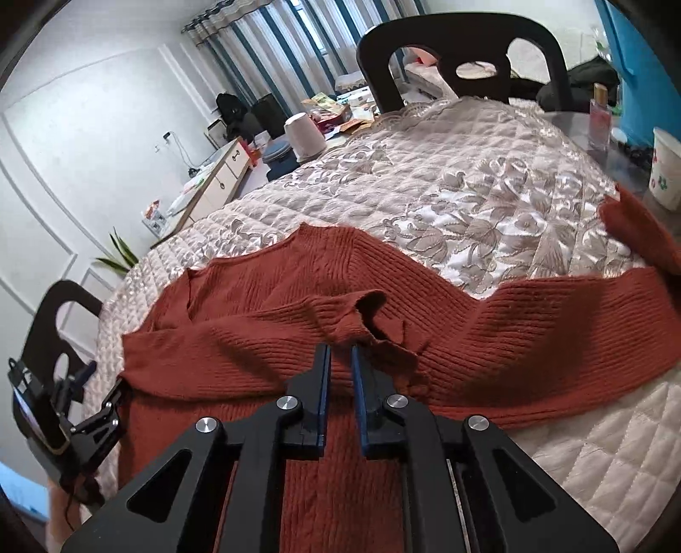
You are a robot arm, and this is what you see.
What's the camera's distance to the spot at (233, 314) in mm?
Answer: 227 mm
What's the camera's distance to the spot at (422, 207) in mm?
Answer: 221 mm
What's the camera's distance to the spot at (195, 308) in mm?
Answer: 255 mm
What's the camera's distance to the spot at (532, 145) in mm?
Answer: 203 mm
